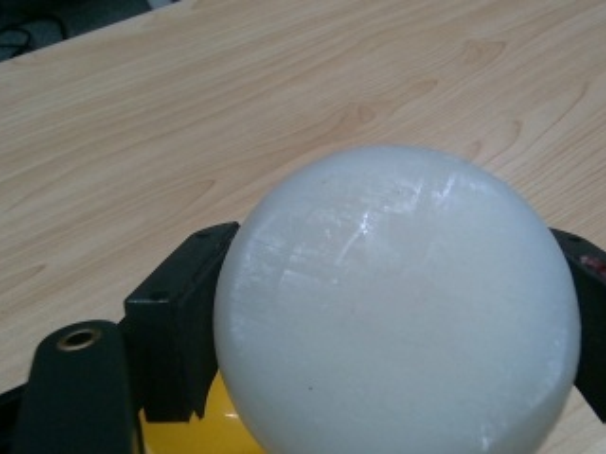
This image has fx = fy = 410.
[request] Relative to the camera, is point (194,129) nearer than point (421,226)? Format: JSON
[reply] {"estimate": false}
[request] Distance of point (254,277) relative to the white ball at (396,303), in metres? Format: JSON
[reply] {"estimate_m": 0.025}
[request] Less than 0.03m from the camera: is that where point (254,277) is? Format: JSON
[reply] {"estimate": false}
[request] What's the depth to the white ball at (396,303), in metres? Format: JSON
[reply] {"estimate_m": 0.067}
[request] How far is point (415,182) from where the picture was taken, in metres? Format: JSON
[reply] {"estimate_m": 0.074}
